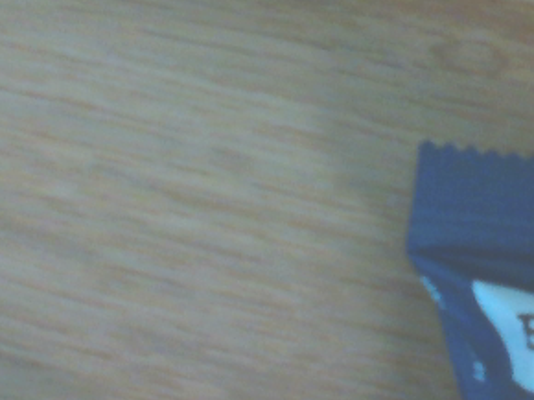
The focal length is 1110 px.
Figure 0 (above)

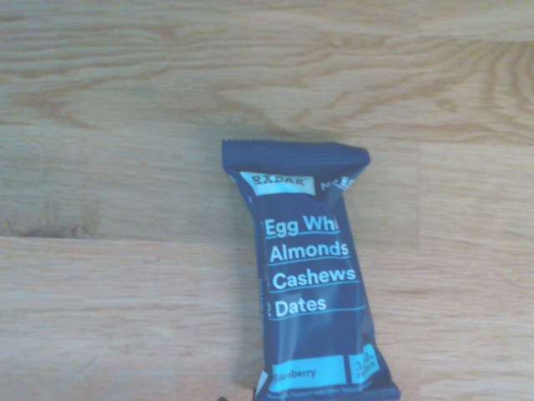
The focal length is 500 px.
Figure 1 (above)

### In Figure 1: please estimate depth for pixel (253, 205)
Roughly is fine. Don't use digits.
Twenty-one centimetres

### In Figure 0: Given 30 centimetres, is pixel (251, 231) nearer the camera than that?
Yes

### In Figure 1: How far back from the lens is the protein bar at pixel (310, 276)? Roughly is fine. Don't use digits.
Twenty-one centimetres

